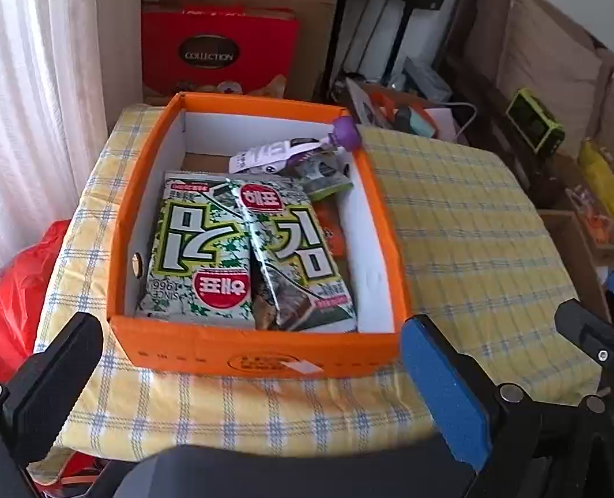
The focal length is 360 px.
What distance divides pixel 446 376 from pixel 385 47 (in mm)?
1206

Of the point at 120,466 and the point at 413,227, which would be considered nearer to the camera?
the point at 120,466

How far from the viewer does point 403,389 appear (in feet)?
0.83

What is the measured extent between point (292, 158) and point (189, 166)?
12.3 cm

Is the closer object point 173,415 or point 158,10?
point 173,415

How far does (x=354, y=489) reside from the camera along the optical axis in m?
0.18

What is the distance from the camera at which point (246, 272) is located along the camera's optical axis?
0.24 metres

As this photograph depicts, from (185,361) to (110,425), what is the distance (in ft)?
0.24

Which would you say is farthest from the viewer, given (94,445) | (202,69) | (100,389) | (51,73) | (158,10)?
(202,69)

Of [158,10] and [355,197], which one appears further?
[158,10]

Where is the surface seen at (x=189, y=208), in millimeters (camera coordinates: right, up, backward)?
(-91, 31, -265)

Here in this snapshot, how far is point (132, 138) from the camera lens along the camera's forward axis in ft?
1.17

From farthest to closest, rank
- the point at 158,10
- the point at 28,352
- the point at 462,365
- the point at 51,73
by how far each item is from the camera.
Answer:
the point at 158,10 > the point at 28,352 > the point at 51,73 > the point at 462,365

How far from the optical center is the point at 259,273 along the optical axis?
261 millimetres

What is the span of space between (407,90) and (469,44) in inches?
11.29

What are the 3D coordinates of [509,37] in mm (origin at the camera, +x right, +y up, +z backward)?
(646, 603, -806)

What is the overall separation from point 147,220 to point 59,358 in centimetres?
19.0

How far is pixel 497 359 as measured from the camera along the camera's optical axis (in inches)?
11.47

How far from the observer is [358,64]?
1083mm

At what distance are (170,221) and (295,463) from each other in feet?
0.63

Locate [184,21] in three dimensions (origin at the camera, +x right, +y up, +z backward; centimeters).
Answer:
(-20.5, 40.2, -50.5)

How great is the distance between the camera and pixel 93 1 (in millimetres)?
239

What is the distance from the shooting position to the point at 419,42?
106.1 cm
